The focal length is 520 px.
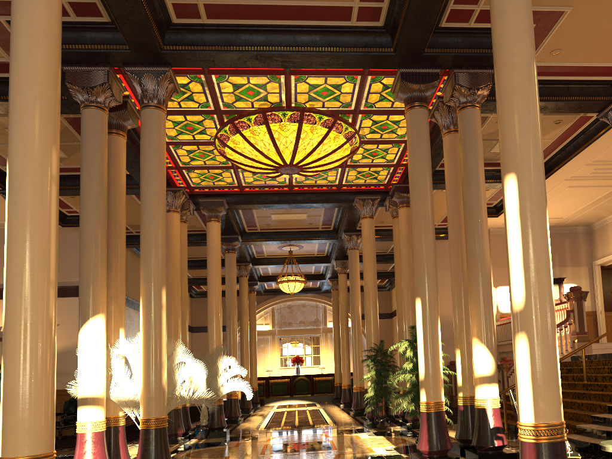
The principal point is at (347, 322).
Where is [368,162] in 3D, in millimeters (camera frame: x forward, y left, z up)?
(11955, -444, 3677)

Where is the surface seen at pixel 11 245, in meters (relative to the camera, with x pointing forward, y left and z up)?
(3.82, 2.48, 0.56)

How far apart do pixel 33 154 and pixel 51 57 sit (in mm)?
834

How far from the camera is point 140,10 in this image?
248 inches

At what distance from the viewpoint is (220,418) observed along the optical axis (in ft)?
41.3

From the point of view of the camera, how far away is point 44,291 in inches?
152

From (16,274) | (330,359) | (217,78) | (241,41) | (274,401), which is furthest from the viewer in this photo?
(330,359)

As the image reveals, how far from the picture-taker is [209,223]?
13.0 metres

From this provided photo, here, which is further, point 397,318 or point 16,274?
point 397,318

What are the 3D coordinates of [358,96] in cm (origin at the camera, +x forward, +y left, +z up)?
(902, -15, 392)

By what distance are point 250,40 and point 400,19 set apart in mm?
2077

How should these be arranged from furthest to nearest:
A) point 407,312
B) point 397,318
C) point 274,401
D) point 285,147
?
1. point 274,401
2. point 397,318
3. point 407,312
4. point 285,147

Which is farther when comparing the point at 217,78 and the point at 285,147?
the point at 285,147

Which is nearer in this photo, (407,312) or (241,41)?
(241,41)

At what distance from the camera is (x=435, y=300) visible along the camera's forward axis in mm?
7625

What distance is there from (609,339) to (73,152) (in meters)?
18.4

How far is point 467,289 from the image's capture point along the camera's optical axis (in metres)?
8.52

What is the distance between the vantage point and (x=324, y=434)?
1191 cm

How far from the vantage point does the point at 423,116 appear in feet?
25.8

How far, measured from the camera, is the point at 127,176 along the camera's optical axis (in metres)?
11.9

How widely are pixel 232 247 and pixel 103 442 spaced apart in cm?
1021

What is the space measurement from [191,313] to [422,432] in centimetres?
2341

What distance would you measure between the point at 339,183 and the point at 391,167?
4.79ft
